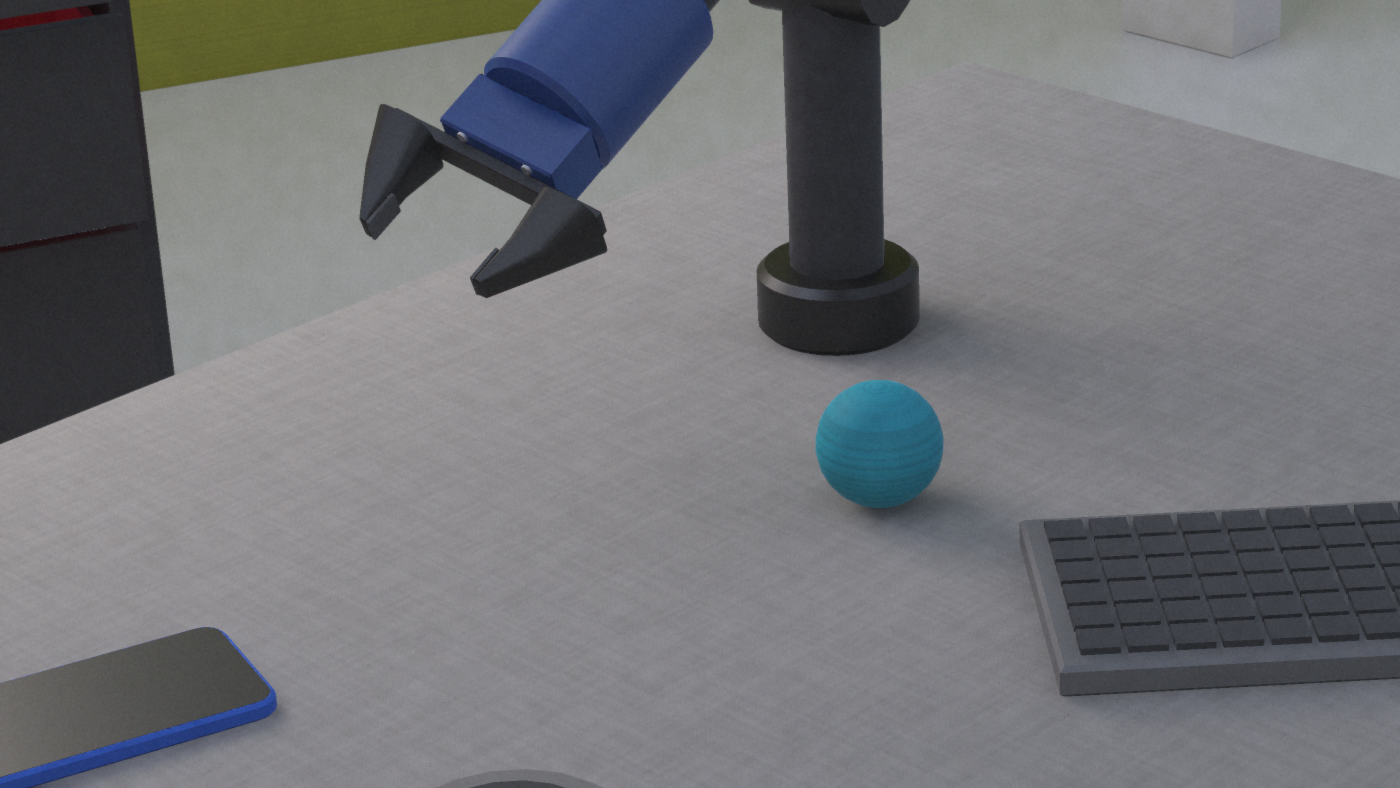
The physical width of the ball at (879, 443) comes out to 6 cm.
